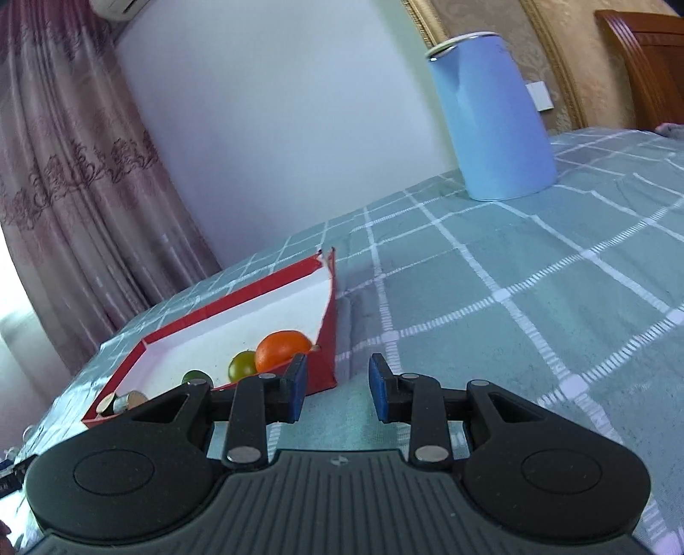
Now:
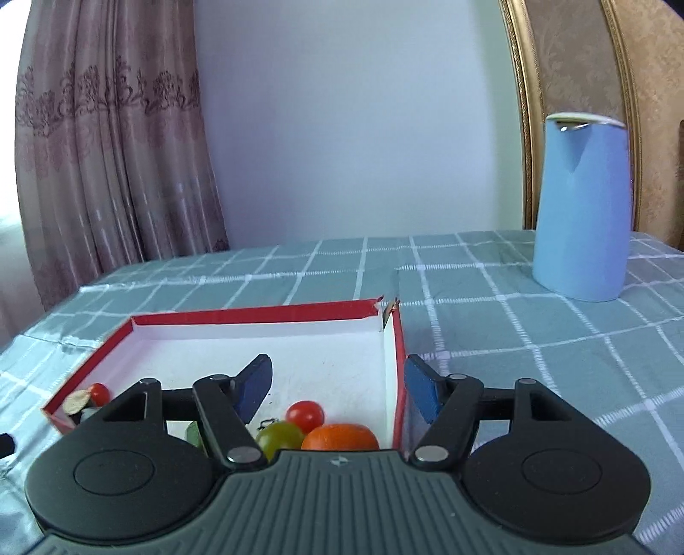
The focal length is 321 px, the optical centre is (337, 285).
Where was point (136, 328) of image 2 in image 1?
[147, 346]
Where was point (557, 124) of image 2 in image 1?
[431, 58]
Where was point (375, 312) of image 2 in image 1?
[320, 264]
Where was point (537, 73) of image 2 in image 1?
[438, 23]
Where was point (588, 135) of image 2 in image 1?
[458, 54]
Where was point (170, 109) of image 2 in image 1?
[133, 171]
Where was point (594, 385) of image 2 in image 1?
[522, 256]
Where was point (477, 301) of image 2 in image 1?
[415, 231]
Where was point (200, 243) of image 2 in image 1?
[198, 279]
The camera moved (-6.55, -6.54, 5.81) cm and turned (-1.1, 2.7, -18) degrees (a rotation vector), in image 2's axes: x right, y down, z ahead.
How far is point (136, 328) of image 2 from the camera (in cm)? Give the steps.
In image 1: (147, 346)
Lens distortion: too large to triangulate
Depth ≈ 35.1 cm
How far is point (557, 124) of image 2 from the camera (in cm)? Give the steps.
In image 1: (431, 58)
Lens distortion: too large to triangulate
Depth ≈ 27.5 cm
